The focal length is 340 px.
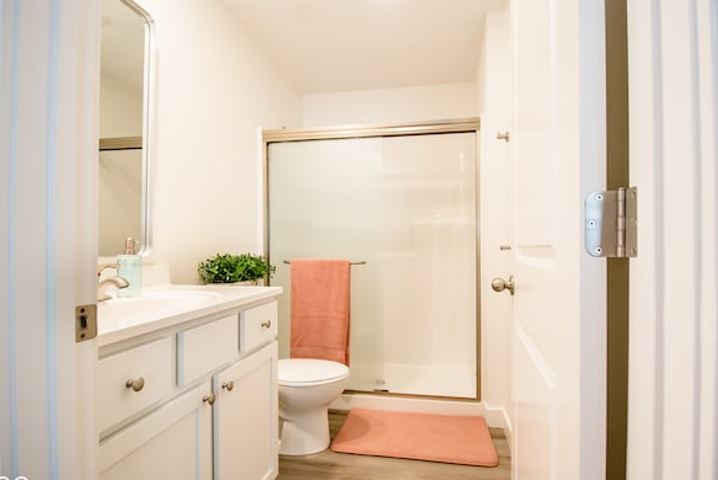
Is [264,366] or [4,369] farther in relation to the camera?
[264,366]

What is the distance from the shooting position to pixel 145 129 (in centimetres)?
142

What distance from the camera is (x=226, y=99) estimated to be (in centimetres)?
199

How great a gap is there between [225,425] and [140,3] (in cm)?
161

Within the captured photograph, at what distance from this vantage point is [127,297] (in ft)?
3.94

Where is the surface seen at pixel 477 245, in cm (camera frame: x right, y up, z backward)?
(76, -4, -212)

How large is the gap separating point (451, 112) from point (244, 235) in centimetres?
197

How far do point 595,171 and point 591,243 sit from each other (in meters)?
0.09

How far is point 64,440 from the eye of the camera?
0.44m

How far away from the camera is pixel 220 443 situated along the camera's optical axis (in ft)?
3.27

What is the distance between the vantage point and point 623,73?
0.42 m

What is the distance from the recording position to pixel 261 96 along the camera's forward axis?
2388mm

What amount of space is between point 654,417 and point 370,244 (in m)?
2.03

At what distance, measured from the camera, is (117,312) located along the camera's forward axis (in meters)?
0.99

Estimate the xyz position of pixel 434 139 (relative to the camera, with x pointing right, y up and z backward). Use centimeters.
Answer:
(53, 70, -235)

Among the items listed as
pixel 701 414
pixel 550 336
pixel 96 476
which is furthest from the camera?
pixel 550 336

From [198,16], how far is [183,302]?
4.77 ft

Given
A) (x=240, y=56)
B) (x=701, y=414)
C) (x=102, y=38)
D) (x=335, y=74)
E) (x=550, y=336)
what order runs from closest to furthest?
(x=701, y=414), (x=550, y=336), (x=102, y=38), (x=240, y=56), (x=335, y=74)

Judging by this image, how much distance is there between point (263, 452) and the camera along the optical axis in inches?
49.0

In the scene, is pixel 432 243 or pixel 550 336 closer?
pixel 550 336

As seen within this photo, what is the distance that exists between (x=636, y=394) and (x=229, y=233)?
1971 millimetres

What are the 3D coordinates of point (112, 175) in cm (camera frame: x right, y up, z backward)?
(-90, 24, -129)

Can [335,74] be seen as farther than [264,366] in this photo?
Yes
